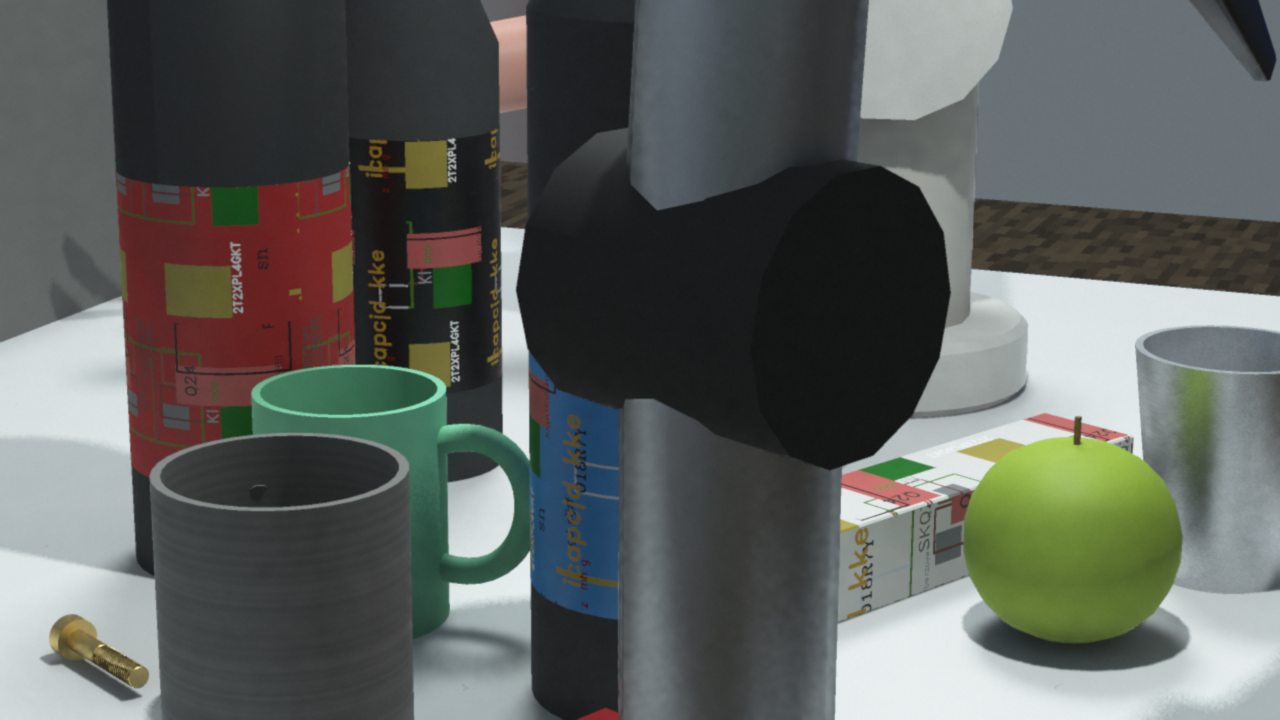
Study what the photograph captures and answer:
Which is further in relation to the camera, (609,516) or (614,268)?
(609,516)

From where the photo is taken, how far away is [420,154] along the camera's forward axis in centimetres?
100.6

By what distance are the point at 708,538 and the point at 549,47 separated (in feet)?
0.69

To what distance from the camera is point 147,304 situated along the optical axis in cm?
90.1

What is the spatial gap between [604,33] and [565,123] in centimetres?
3.3

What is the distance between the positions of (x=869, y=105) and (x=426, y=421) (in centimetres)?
34.6

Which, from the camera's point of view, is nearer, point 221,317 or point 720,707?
point 720,707

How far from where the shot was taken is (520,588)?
3.022 feet

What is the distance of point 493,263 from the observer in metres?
1.04

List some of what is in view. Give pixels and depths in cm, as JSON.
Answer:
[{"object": "bolt", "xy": [85, 644], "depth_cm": 83.7}, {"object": "mug", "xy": [283, 579], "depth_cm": 69.6}]

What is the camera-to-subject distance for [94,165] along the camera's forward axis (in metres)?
1.34

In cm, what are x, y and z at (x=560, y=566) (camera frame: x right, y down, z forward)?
(-2.6, 6.7, 78.8)

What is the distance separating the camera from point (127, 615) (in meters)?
0.89

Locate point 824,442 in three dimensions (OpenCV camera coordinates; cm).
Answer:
(4.5, 2.0, 58.6)

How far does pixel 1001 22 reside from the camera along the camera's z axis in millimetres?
1100

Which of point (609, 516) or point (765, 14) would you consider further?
point (609, 516)

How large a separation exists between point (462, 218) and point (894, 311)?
0.45 metres

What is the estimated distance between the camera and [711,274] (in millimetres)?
568
